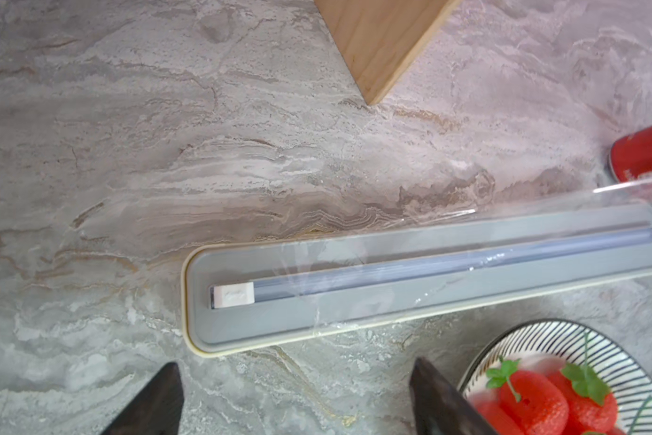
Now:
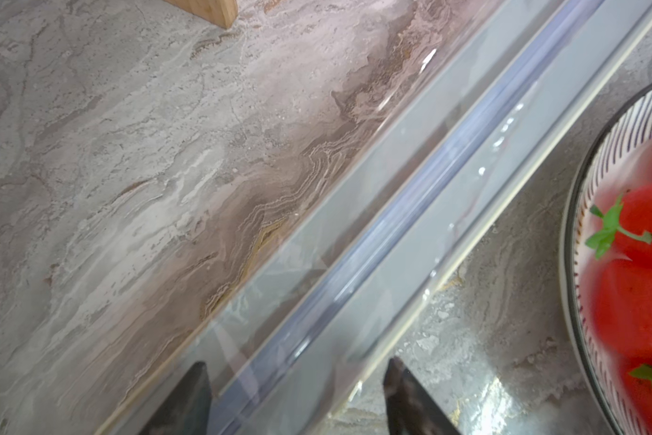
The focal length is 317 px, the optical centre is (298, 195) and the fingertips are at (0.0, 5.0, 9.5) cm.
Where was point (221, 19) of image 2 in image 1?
[369, 99]
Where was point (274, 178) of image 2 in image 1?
[339, 204]
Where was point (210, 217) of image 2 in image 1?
[291, 194]
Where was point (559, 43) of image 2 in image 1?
[537, 255]
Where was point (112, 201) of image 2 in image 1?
[244, 139]
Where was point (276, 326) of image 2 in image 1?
[327, 268]
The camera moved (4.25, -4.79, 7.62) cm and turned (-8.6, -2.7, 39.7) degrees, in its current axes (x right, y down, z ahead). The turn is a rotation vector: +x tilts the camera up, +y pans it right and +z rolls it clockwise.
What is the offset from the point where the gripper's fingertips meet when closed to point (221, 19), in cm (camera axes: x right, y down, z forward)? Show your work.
In image 1: (369, 99)
Lens distortion: small, but non-square pixels can throw off triangulation
Depth by eye ≈ 19.2 cm
Right of the camera ≈ -4.7 cm
Down from the camera ≈ -9.9 cm
Offset = (right, down, depth) − fingertips = (-4.7, -9.9, 19.2) − (0.0, 5.0, 9.5) = (-4.7, -14.9, 9.7) cm
Would closing now pinch that exact spot? no
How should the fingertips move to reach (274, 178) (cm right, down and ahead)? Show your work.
In image 1: (339, 204)
Lens distortion: small
With the camera's turn undone = (339, 204) rotated by (8.6, 2.7, -39.7) degrees = (334, 126)
Shift in x = 334 − 274 = 60 px
Pixels from centre = 334 − 298 = 36 px
Depth = (focal length × move right − pixels from centre × move ahead) / shift = (317 × 4.25 − 36 × 7.62) / 60 = (1347.25 − 274.32) / 60 = 1072.93 / 60 = 17.9 cm
Right of the camera = (x − centre x) × depth / focal length = (274 − 298) × 17.9 / 317 = -1.4 cm
Down from the camera = (y − centre y) × depth / focal length = (178 − 195) × 17.9 / 317 = -1.0 cm
Offset = (right, down, depth) − fingertips = (-1.4, -1.0, 17.9) − (0.0, 5.0, 9.5) = (-1.4, -6.0, 8.4) cm
Would closing now pinch that exact spot? no
